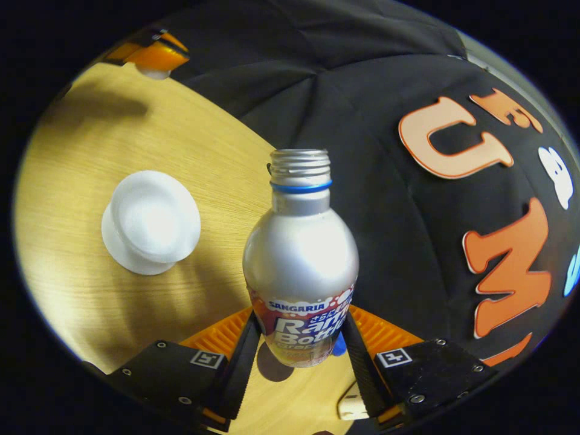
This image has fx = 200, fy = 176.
| the spot at [216, 152] camera distance (centimeters) | 36.7 |
| bottle (x, y) | [300, 260] |
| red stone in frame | 0 |
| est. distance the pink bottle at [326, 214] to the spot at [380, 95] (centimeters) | no pink bottle in view |
| the spot at [282, 334] depth (from camera) (centimeters) | 8.7 |
